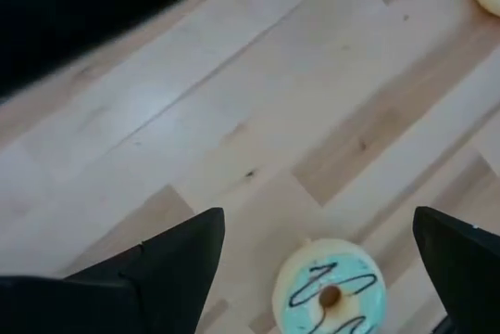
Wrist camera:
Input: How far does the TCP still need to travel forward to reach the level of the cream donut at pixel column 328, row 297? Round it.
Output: 3 in
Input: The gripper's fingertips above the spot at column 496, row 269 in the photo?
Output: yes
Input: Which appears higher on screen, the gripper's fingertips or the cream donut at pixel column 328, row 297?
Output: the gripper's fingertips
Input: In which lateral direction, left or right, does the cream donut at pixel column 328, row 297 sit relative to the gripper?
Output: right
